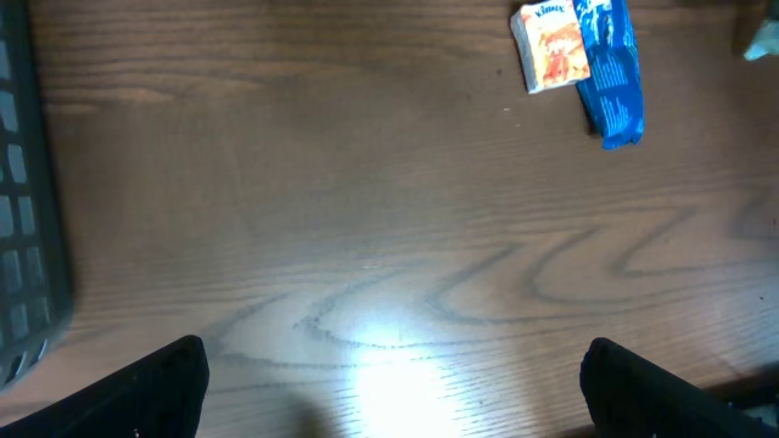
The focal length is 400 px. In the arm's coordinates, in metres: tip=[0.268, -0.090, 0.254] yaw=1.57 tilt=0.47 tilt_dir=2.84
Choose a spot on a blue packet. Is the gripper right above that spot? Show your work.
Blue packet: pixel (610, 91)
Where the gripper would land: (346, 253)
Error right in the image ≈ 0.240 m
Error up in the image ≈ 0.152 m
Image right, in the arm's axes = (cos(yaw), sin(yaw)) = (cos(1.57), sin(1.57)) = (0.001, 1.000)
Image up, in the arm's axes = (-sin(yaw), cos(yaw)) = (-1.000, 0.001)
Move = error right × image right + error up × image up = 0.240 × (0.001, 1.000) + 0.152 × (-1.000, 0.001) = (-0.152, 0.240) m
Goal = tip + move = (0.268, -0.090) + (-0.152, 0.240) = (0.116, 0.150) m
Length of the move = √((-0.152)² + 0.240²) = 0.284 m
Lined up (within 0.02 m)? 0.284 ≥ 0.02, so no
